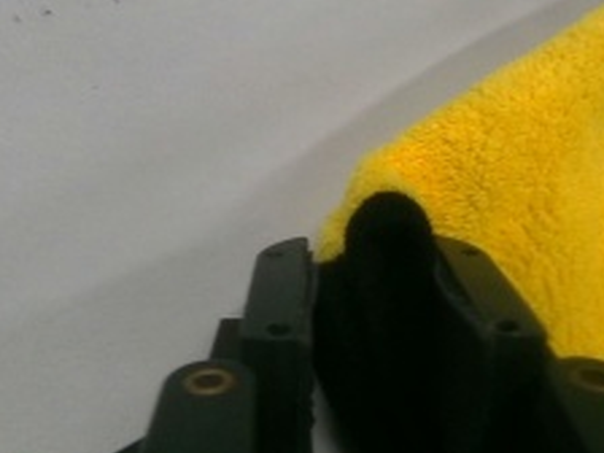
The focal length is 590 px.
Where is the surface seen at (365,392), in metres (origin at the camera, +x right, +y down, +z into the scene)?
(0.010, 0.025, 0.088)

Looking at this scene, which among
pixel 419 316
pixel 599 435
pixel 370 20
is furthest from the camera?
pixel 370 20

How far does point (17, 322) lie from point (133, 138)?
4.2cm

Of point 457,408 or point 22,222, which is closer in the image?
point 457,408

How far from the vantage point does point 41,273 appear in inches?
4.09

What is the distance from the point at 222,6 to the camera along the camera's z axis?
0.136 metres

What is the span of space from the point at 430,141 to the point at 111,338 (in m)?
0.067

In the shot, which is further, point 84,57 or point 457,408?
point 84,57

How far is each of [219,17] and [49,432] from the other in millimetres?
94

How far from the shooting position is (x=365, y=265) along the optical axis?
93 mm

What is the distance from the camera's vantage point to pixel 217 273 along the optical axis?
110 millimetres

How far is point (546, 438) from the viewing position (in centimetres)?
6.6

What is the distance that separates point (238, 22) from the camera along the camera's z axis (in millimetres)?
135

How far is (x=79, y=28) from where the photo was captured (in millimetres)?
126

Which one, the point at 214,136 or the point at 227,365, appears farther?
the point at 214,136

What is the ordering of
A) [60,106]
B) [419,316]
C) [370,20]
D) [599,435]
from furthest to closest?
[370,20] → [60,106] → [419,316] → [599,435]

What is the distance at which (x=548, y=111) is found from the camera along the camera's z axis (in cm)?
11.8

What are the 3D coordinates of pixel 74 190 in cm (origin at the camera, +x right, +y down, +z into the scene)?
(-4.3, -0.7, 11.1)

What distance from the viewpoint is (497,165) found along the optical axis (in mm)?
111

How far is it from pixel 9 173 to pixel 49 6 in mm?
41

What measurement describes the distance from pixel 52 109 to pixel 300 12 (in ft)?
0.199

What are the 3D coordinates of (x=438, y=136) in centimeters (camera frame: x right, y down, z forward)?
(2.5, -1.7, 10.8)
